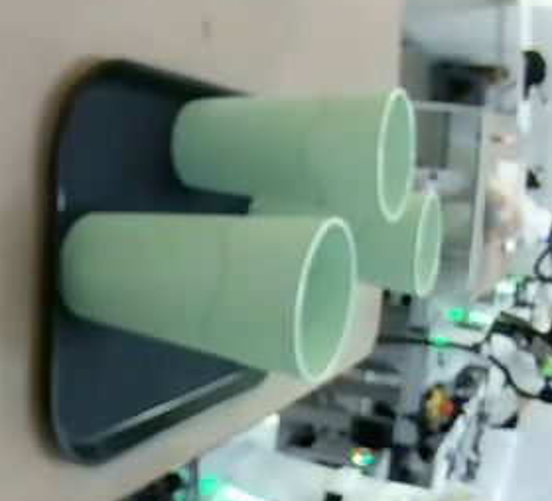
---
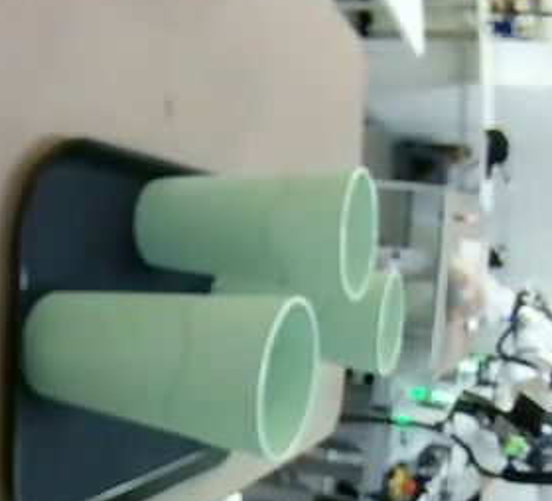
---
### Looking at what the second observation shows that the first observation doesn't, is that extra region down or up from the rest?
up

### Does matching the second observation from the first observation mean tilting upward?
yes

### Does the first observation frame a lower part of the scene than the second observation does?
yes

